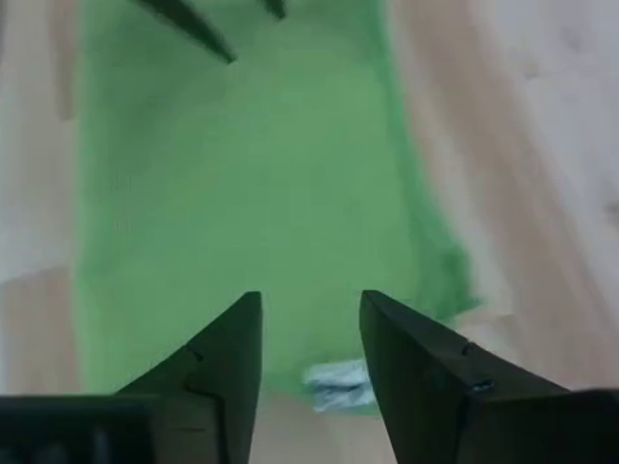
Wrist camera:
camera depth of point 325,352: 0.171 m
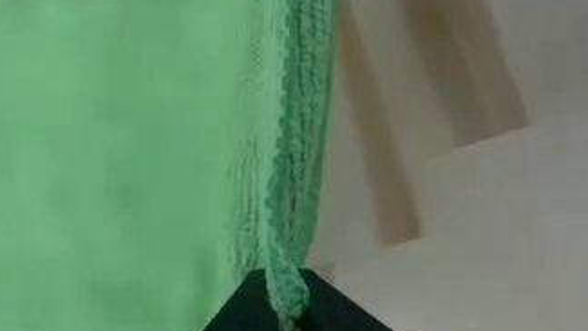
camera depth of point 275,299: 0.091 m
